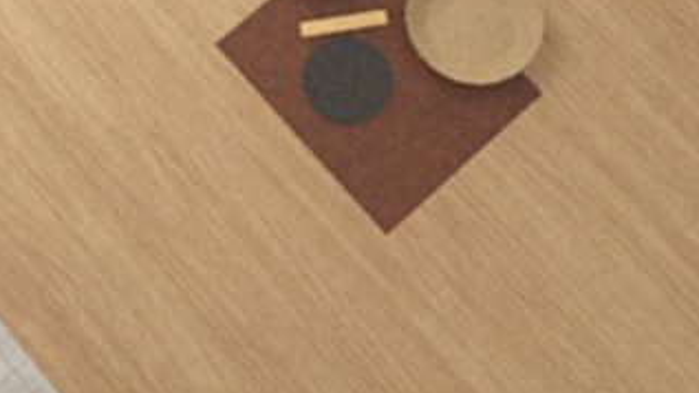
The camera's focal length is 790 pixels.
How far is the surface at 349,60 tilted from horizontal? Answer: About 0°.
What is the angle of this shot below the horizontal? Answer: About 81°.
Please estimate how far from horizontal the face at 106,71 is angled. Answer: About 0°.
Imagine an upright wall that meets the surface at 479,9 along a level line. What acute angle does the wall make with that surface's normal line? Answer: About 0°.
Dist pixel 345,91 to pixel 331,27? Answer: About 3.0 in.
